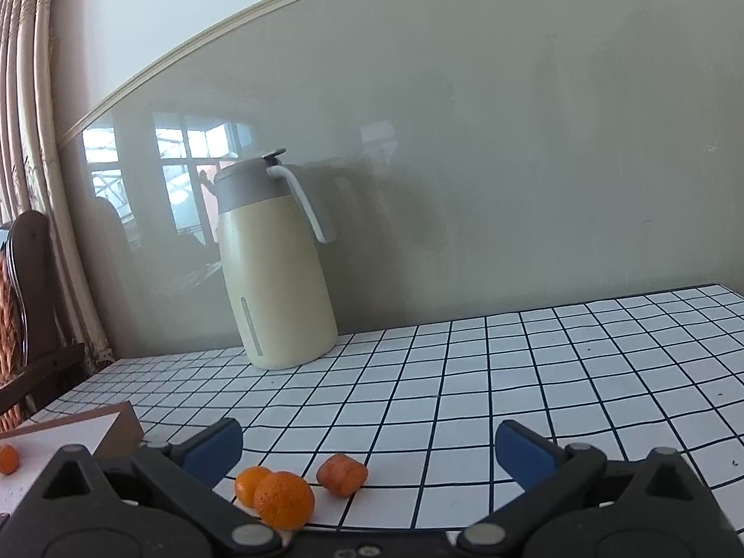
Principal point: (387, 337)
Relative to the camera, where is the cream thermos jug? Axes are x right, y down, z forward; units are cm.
-11.9, -6.0, 47.4
